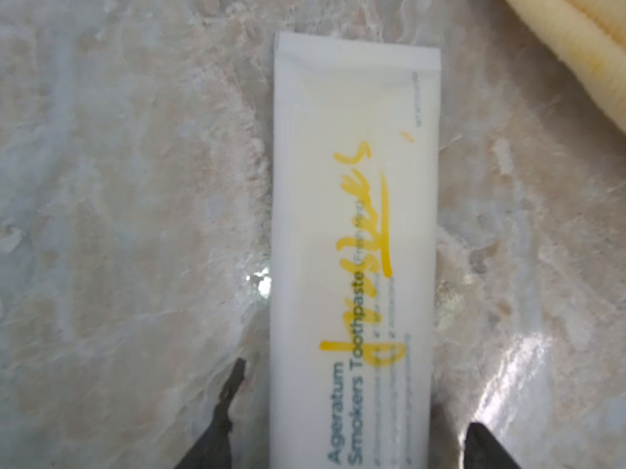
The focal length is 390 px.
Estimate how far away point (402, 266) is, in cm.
9.7
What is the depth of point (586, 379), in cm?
10.8
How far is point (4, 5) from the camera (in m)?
0.11
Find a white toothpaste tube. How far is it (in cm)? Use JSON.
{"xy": [354, 93], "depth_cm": 10.3}
